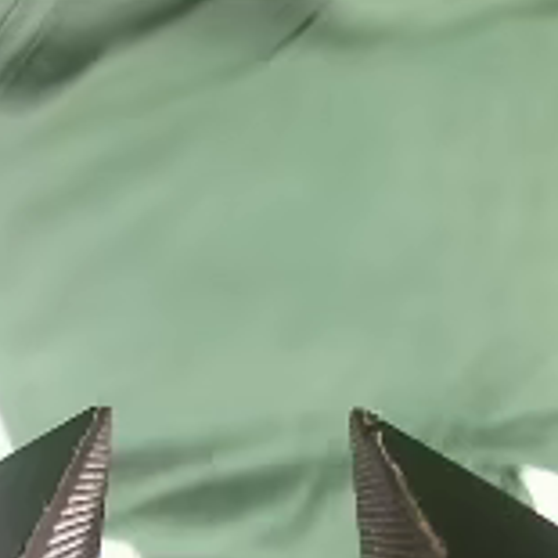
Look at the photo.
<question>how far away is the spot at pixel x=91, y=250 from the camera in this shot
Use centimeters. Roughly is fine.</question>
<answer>25 centimeters or so.</answer>
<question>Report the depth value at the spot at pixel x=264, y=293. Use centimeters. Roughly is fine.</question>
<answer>It's about 29 centimeters away.</answer>
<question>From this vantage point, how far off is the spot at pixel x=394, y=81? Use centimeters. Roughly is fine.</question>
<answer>25 centimeters.</answer>
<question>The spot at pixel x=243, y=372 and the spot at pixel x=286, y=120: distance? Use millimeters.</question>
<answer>It comes to 101 millimeters.</answer>
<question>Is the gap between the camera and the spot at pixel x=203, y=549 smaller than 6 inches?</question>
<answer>No</answer>
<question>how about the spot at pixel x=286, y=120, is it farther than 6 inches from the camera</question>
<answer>Yes</answer>
